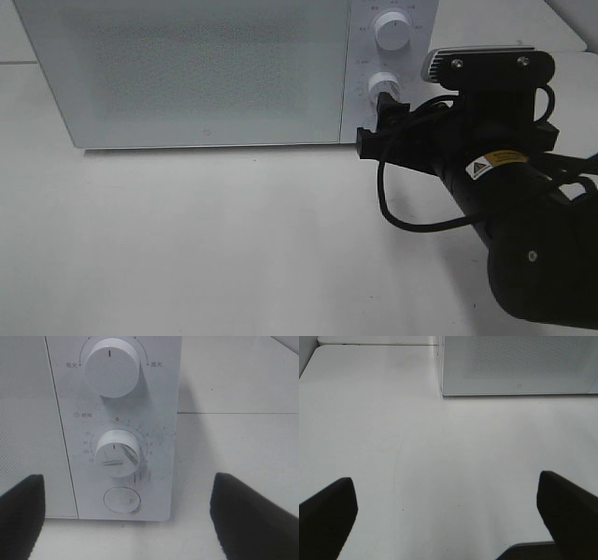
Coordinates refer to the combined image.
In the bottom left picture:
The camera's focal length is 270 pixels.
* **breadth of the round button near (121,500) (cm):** 3
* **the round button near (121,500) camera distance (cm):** 26
